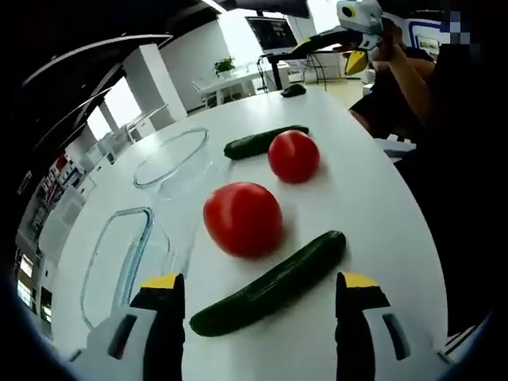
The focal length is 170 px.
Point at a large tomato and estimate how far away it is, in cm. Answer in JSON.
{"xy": [242, 214], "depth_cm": 13.1}
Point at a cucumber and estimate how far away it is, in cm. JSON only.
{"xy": [291, 278], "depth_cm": 11.4}
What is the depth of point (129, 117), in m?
3.532
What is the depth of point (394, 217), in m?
0.142
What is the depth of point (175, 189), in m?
0.291
